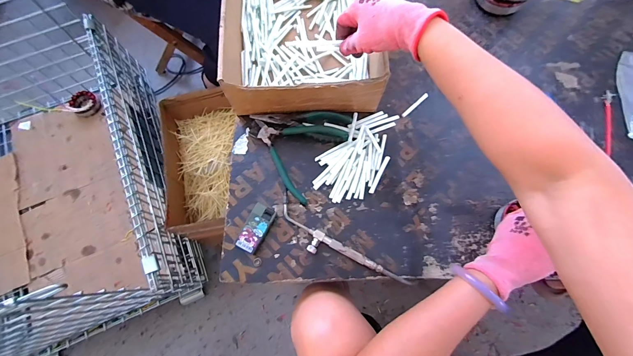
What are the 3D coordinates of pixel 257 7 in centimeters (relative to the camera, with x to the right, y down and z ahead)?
(-10.7, -30.7, 52.8)

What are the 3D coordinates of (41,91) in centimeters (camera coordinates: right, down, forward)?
(-87.9, -27.7, 93.6)

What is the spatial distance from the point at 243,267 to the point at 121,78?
770mm

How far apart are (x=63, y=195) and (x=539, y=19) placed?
1300 millimetres

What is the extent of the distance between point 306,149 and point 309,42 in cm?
20.7

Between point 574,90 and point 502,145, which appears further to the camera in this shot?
point 574,90

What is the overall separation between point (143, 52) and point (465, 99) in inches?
57.50

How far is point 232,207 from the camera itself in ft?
1.43

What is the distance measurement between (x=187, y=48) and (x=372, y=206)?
0.90 metres

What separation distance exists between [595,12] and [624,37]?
0.224 feet

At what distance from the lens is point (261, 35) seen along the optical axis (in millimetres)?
512

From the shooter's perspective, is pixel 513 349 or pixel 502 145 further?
pixel 513 349

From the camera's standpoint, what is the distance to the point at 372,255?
415 millimetres

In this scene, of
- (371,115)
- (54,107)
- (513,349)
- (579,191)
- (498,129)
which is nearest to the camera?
(579,191)

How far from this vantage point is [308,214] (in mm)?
433

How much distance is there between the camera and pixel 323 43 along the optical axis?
528mm

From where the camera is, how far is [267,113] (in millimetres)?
475

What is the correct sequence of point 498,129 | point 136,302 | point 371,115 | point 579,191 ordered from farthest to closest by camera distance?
point 136,302, point 371,115, point 498,129, point 579,191

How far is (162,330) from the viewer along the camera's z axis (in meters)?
0.90

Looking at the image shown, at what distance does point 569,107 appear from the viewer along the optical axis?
0.50 meters

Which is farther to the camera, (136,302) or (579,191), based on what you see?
(136,302)

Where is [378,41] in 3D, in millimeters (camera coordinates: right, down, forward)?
(72, -159, 340)

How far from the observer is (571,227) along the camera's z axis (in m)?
0.22
